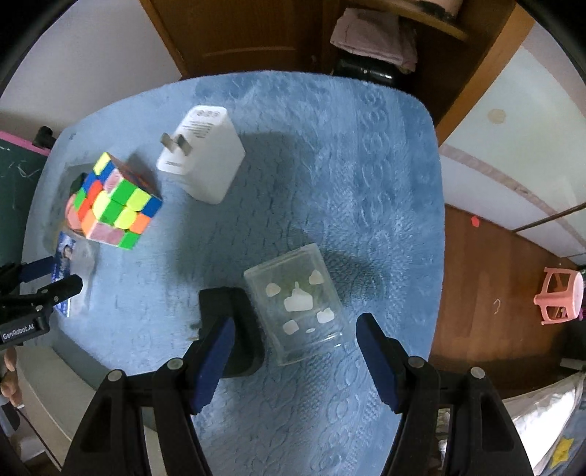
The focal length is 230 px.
Now find how far the spot at (258, 213) is from the spot at (391, 259). (Unit: inches)
3.7
the depth at the spot at (258, 213) (inches)?
6.0
the depth at the spot at (391, 259) (inches)?
5.6
I want to know how far the spot at (290, 181) is from the camera. (Unit: inches)
6.0
distance from camera to the spot at (457, 96) (inches)?
10.9
How far off is the spot at (325, 194) from whoever took this picture (inches)?
5.9
